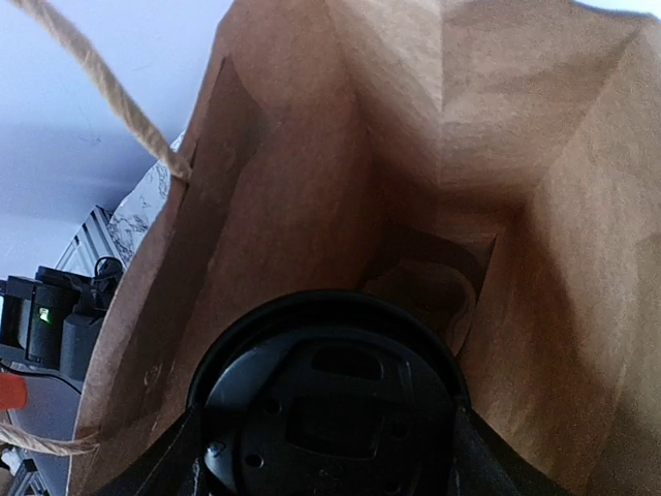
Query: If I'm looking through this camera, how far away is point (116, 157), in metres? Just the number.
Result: 0.502
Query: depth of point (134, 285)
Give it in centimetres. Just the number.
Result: 9.3
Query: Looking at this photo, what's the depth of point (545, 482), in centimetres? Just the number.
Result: 5.1
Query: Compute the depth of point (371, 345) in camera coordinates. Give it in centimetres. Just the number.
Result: 9.2
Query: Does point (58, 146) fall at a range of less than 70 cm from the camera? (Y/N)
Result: Y.
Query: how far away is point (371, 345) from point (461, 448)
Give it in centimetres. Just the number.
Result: 3.9
